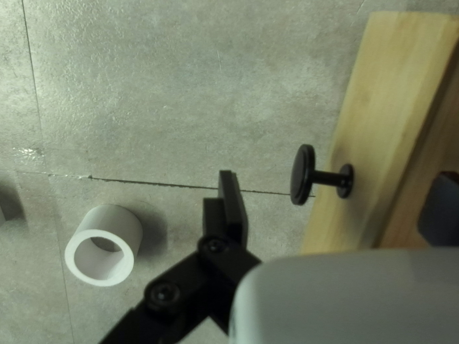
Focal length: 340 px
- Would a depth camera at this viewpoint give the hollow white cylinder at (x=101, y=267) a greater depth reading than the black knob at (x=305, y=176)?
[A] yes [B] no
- A
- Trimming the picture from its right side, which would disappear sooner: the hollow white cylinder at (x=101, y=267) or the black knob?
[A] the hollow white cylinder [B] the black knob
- B
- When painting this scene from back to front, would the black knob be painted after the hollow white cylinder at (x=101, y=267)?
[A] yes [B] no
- A
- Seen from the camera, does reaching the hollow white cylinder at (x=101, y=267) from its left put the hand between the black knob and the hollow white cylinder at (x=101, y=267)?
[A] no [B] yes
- A
